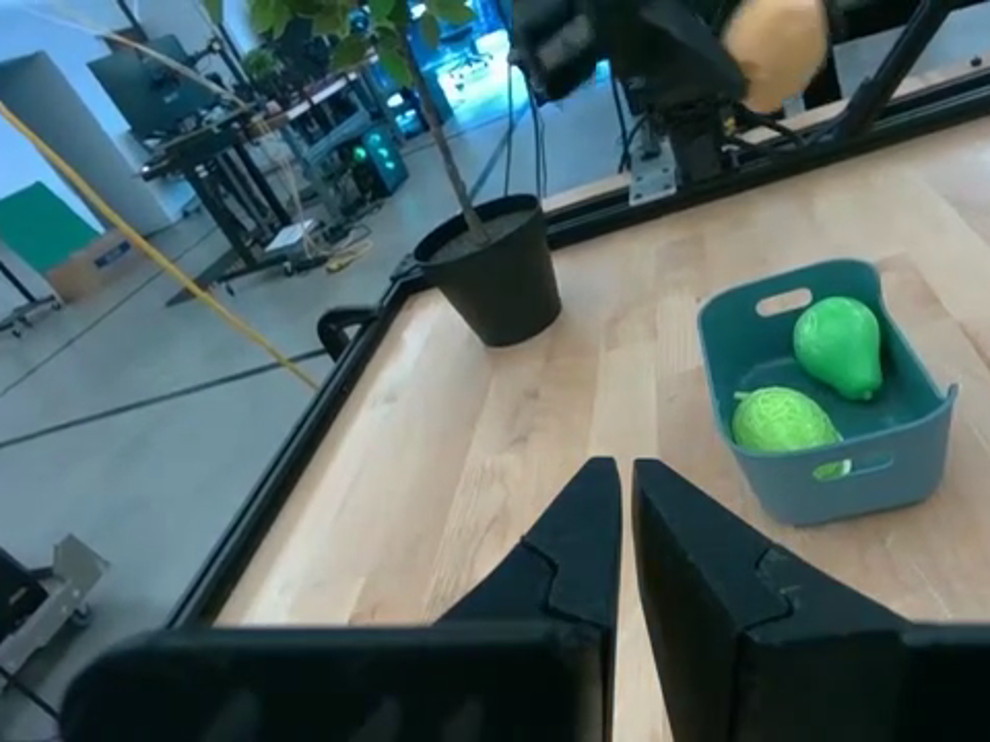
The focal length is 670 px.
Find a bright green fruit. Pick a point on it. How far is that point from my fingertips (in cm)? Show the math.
Where the fingertips would meet: at (629, 494), depth ≈ 11.0 cm
Bright green fruit: at (836, 336), depth ≈ 37.0 cm
Ahead = object depth − fingertip depth = 37.0 − 11.0 = 26.0 cm
Right of the fingertips ≈ 13.9 cm
Down from the fingertips ≈ -4.2 cm
Straight-line distance = √(ahead² + right² + down²) = √(26.0² + 13.9² + (-4.2)²) = 29.8 cm
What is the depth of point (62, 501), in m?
2.689
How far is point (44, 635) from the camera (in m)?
1.873
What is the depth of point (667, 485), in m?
0.095
